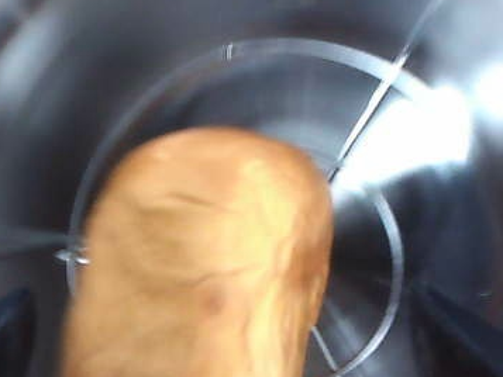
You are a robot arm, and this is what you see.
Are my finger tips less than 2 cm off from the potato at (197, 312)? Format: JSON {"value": true}
